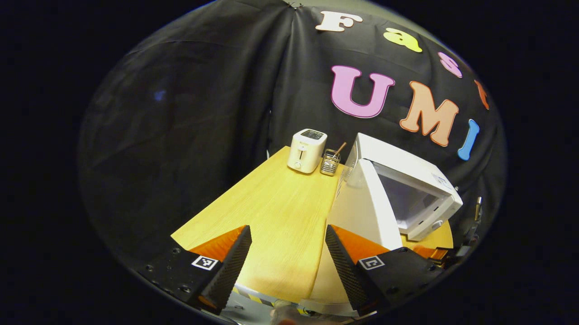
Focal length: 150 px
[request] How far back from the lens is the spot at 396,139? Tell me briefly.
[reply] The spot at 396,139 is at a depth of 0.586m.
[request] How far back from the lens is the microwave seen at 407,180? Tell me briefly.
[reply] The microwave seen at 407,180 is at a depth of 0.255m.
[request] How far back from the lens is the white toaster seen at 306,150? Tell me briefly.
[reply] The white toaster seen at 306,150 is at a depth of 0.576m.
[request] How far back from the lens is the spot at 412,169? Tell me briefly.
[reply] The spot at 412,169 is at a depth of 0.277m.
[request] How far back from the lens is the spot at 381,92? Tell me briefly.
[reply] The spot at 381,92 is at a depth of 0.513m.
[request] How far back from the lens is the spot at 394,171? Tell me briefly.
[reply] The spot at 394,171 is at a depth of 0.264m.
